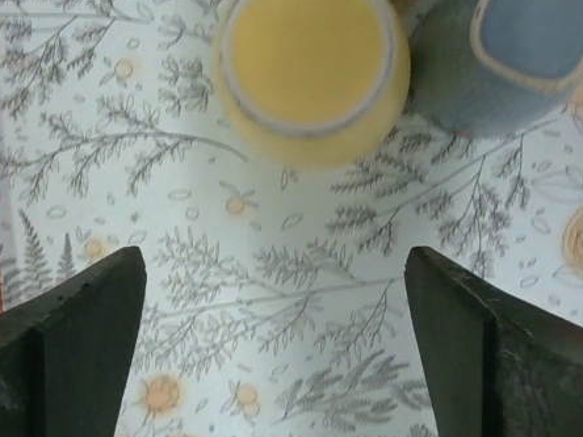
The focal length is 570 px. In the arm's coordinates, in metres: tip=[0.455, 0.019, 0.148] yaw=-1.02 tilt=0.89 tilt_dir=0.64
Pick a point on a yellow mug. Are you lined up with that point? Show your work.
Yellow mug: pixel (309, 53)
Going straight down, the gripper lands at: (306, 229)
Error right in the picture ≈ 0.008 m
Error up in the picture ≈ 0.061 m
Picture right, in the arm's axes = (cos(yaw), sin(yaw)) = (cos(-1.02), sin(-1.02)) = (0.523, -0.852)
Picture up, in the arm's axes = (-sin(yaw), cos(yaw)) = (0.852, 0.523)
Move = error right × picture right + error up × picture up = 0.008 × (0.523, -0.852) + 0.061 × (0.852, 0.523) = (0.056, 0.025) m
Target = tip + move = (0.455, 0.019) + (0.056, 0.025) = (0.511, 0.044) m
Distance to move = √(0.056² + 0.025²) = 0.061 m
Lined up (within 0.02 m)? 0.061 ≥ 0.02, so no
